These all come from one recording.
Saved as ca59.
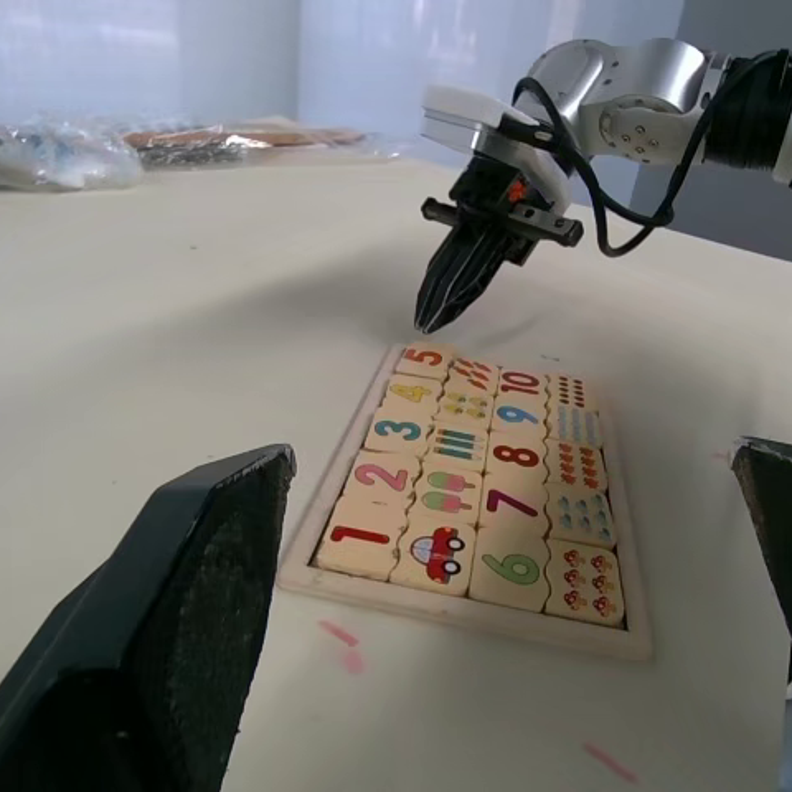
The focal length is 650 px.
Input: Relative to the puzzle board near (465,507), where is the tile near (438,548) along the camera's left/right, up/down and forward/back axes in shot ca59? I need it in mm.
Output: left 11, down 11, back 22
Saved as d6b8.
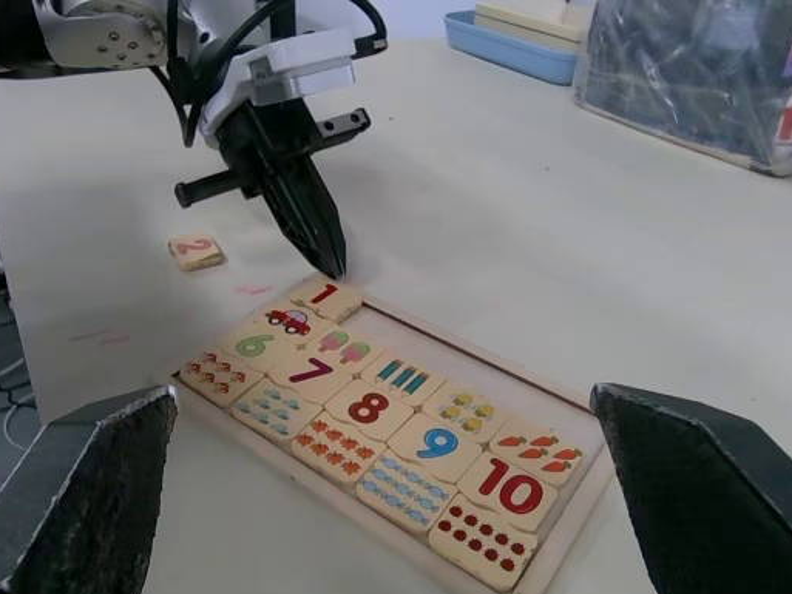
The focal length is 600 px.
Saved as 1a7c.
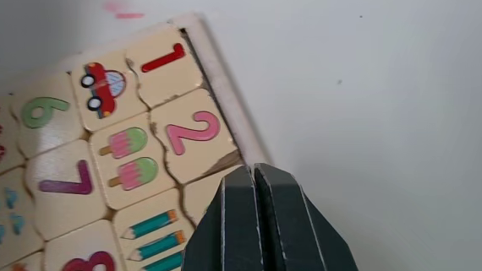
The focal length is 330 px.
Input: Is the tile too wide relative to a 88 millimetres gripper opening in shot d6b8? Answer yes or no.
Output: no
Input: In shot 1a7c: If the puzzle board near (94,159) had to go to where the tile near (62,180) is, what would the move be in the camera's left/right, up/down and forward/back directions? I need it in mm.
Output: left 12, down 9, back 2
